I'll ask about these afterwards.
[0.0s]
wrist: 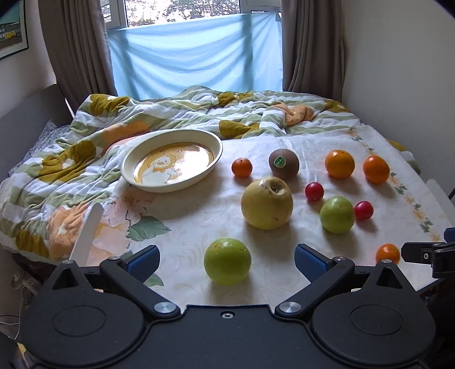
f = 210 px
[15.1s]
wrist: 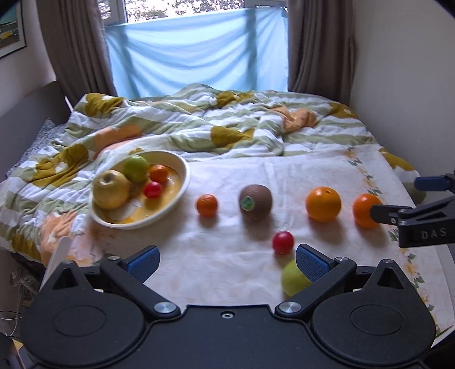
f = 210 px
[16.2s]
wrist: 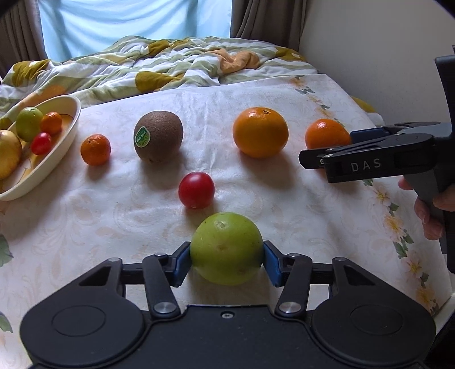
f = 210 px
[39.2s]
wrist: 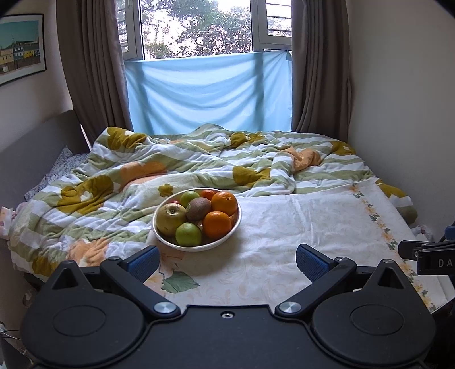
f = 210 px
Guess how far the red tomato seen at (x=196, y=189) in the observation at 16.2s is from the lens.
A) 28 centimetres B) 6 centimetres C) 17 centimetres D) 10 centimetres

C)

